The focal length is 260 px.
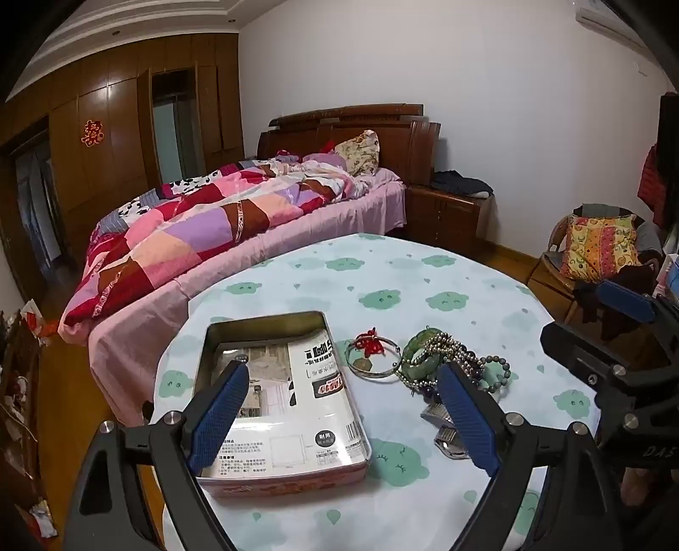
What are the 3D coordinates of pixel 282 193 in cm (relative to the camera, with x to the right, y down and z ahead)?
(-29.1, -48.1, 119.0)

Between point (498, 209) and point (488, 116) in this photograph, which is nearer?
point (488, 116)

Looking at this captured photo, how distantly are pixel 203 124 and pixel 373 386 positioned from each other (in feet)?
11.48

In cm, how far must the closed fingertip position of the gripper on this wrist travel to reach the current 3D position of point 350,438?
13.3

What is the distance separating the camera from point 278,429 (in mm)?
223

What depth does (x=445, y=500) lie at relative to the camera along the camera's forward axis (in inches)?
6.09

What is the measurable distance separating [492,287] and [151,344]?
3.074 feet

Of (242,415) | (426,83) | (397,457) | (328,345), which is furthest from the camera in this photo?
(426,83)

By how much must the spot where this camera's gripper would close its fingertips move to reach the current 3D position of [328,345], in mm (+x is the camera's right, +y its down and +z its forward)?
(-16, 30, 181)

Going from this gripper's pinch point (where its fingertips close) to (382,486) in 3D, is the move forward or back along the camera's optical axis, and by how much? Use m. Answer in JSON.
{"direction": "forward", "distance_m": 0.045}

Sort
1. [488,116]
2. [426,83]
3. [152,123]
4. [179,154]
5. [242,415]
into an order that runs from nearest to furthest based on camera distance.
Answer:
1. [242,415]
2. [488,116]
3. [426,83]
4. [152,123]
5. [179,154]

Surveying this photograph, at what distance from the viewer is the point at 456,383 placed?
0.298ft

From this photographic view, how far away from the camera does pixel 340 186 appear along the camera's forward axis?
1352mm

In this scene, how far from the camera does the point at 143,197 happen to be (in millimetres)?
1460

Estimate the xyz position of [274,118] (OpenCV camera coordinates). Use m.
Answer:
(-0.784, -2.033, 2.476)

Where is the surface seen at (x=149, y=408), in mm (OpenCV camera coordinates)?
(-726, 437, 711)

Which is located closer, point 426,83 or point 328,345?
point 328,345

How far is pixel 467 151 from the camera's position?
4.973 ft

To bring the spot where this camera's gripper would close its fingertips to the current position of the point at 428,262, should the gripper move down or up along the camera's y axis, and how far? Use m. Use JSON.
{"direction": "up", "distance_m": 0.092}

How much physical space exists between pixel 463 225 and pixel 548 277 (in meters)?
0.66

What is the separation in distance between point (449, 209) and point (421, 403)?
1.51 meters

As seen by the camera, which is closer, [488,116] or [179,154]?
[488,116]

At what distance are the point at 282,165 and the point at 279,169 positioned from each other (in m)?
0.05

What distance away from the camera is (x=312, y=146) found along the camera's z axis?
2060mm

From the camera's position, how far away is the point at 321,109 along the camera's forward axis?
2.07 meters

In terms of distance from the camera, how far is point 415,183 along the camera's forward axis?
165.2cm

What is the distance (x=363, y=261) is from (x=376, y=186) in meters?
1.25
